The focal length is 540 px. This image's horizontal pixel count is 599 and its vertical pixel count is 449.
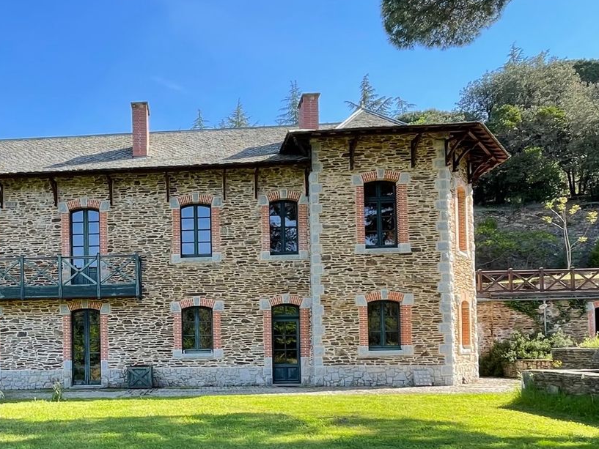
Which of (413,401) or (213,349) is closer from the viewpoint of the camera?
(413,401)

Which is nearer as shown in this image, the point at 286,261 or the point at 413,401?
the point at 413,401

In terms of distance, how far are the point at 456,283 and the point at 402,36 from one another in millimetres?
7389

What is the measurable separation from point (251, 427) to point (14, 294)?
902cm

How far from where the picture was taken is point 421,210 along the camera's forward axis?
15.3 m

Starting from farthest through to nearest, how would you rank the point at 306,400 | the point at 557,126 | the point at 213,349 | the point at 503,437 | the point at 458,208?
the point at 557,126, the point at 458,208, the point at 213,349, the point at 306,400, the point at 503,437

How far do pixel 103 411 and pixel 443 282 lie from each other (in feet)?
31.0

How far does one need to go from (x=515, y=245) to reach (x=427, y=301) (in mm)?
12479

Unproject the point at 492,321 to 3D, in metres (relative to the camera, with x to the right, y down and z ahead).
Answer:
(5.96, 3.43, 19.63)

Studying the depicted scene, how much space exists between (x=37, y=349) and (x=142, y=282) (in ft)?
11.2

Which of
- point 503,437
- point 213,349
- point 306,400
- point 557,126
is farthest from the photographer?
point 557,126

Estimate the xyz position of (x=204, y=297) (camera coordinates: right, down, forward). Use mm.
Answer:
(-2528, 1957, 13998)

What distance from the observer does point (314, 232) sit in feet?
47.7

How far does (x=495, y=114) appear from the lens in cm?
3348

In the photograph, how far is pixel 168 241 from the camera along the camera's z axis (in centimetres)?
1413

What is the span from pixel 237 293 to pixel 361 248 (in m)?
3.30

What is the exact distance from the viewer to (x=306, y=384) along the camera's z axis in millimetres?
13664

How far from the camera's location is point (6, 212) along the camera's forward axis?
535 inches

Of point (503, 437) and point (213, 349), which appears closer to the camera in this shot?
point (503, 437)

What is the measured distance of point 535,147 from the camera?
102 ft

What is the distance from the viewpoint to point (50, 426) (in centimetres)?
669

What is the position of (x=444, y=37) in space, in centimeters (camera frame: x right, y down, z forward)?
(205, -278, 1026)

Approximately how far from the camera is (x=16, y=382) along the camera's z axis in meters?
12.7
